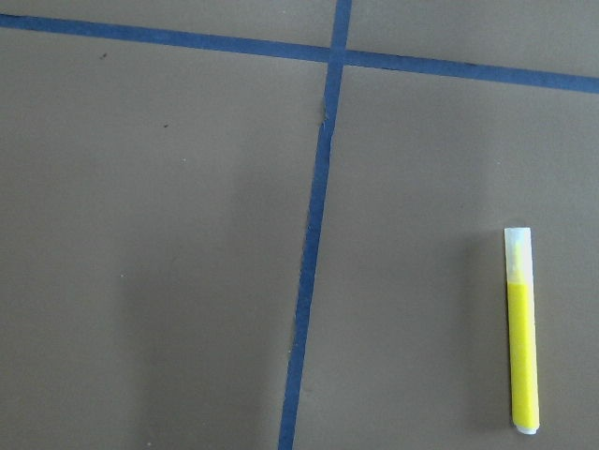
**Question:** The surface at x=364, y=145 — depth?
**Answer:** It's roughly 0.293 meters from the lens.

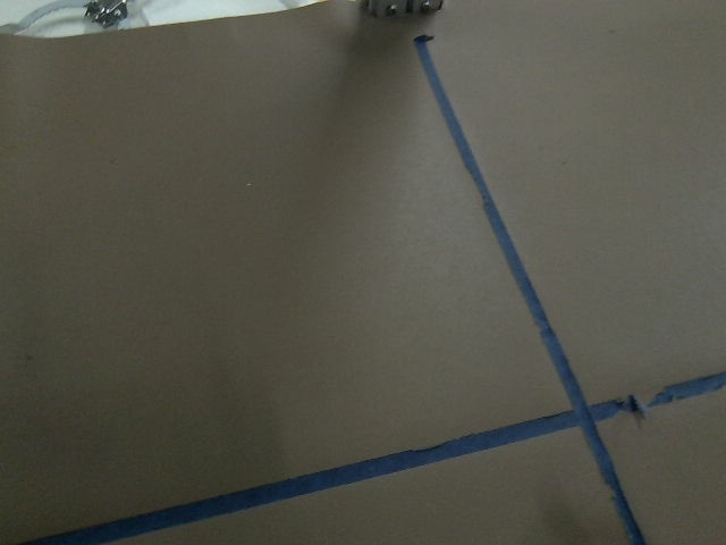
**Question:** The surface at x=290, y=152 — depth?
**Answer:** It's roughly 0.405 meters from the lens.

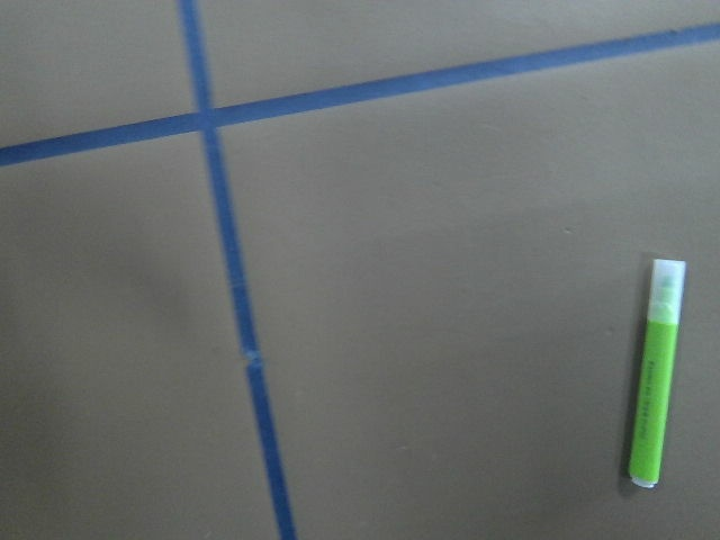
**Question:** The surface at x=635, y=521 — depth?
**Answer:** It's roughly 0.319 meters from the lens.

